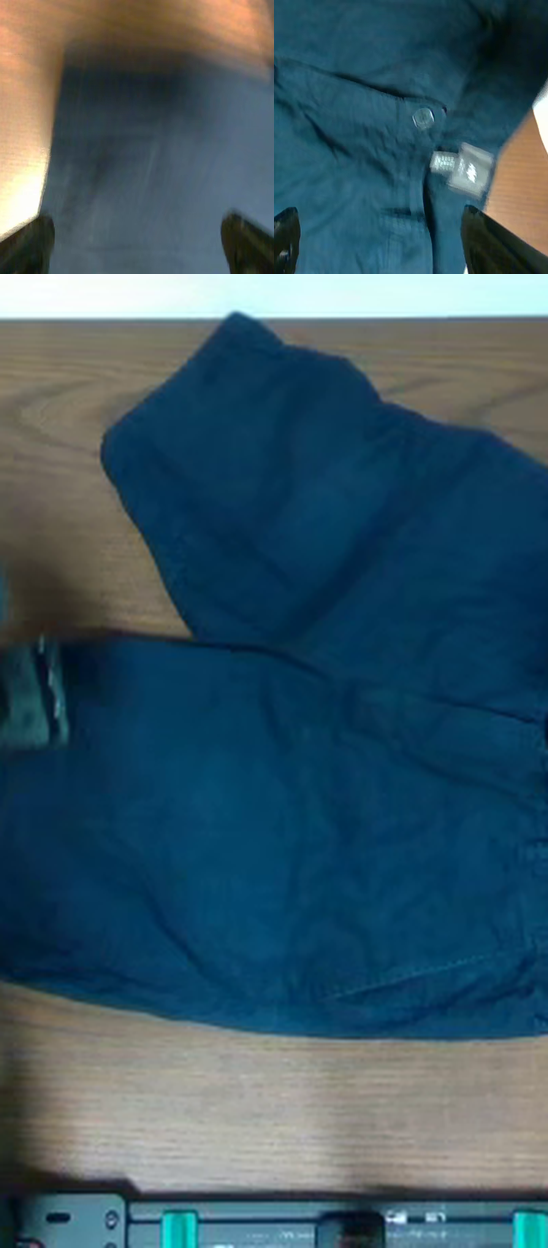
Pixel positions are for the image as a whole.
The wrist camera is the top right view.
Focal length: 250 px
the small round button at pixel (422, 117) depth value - 0.230 m
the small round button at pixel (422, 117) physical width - 0.019 m
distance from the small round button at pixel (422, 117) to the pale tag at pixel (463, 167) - 0.058 m
